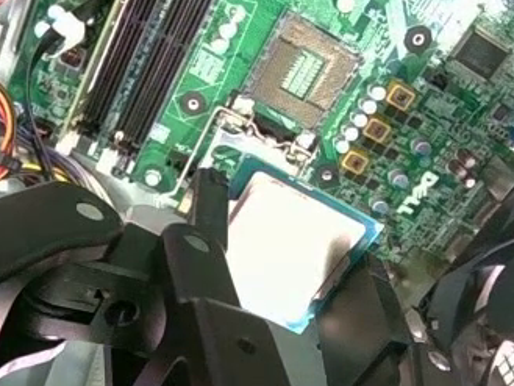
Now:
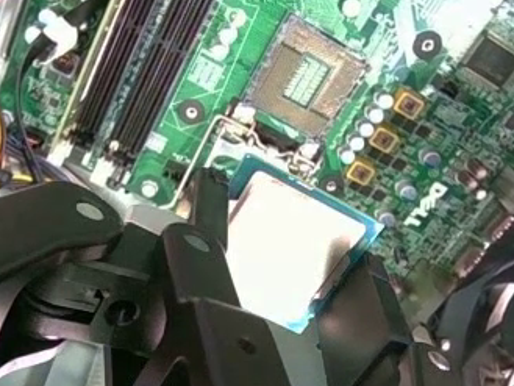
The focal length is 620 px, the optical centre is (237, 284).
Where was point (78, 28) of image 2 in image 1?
[86, 23]
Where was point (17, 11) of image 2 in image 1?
[27, 7]
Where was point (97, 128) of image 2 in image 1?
[103, 119]
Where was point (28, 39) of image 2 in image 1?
[38, 34]
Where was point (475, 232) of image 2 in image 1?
[466, 219]
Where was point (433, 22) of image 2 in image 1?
[423, 17]
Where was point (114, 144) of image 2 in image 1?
[119, 134]
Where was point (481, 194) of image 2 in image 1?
[471, 183]
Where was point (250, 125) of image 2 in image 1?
[249, 116]
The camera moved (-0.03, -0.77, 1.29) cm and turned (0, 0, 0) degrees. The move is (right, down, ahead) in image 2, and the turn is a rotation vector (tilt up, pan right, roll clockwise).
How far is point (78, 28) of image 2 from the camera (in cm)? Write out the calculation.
In image 1: (86, 23)
Lens distortion: small
With the camera's turn undone = (86, 23) rotated by (0, 0, 0) degrees = (86, 23)
Parallax in x = 86 − 78 = 8 px, too small to triangulate
Depth ≈ 24.8 cm
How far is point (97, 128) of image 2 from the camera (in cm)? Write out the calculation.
In image 1: (103, 119)
Lens distortion: small
With the camera's turn undone = (103, 119) rotated by (0, 0, 0) degrees = (103, 119)
Parallax in y = 119 − 128 = -9 px, too small to triangulate
Depth ≈ 28.0 cm
